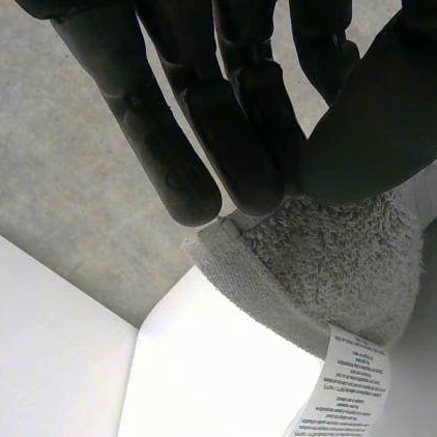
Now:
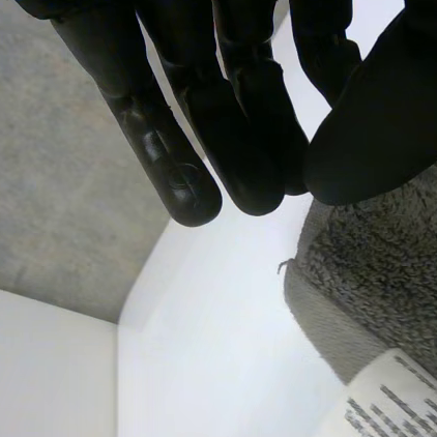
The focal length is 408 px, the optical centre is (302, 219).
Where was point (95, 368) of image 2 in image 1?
[114, 359]
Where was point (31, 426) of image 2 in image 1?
[60, 389]
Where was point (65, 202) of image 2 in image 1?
[129, 218]
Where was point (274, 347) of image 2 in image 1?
[266, 366]
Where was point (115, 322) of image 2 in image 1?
[137, 327]
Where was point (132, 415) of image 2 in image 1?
[137, 403]
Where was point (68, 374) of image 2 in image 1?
[94, 358]
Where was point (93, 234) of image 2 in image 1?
[142, 249]
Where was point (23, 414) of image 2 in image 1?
[56, 378]
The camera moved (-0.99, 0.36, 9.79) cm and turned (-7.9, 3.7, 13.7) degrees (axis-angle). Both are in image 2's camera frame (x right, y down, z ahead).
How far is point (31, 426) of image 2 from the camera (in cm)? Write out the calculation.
Same point in image 1: (60, 389)
Lens distortion: small
With the camera's turn undone = (60, 389) rotated by (7.9, -3.7, -13.7) degrees = (79, 385)
Disparity in x = 79 - 31 = 48 px
Pixels from centre = 79 - 302 = -223 px
Depth = (focal length · move right - pixels from centre · move ahead) / disparity = (408 · (-0.99) - (-223) · 9.79) / 48 = (-403.92 - (-2183.17)) / 48 = 1779.25 / 48 = 37.1 cm
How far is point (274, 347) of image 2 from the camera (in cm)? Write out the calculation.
Same point in image 1: (266, 366)
Lens distortion: small
With the camera's turn undone = (266, 366) rotated by (7.9, -3.7, -13.7) degrees = (270, 313)
Disparity in y = 313 - 347 = -34 px
Pixels from centre = 313 - 219 = 94 px
Depth = (focal length · move down - pixels from centre · move ahead) / disparity = (408 · 0.36 - 94 · 9.79) / (-34) = (146.88 - 920.26) / (-34) = -773.38 / (-34) = 22.7 cm
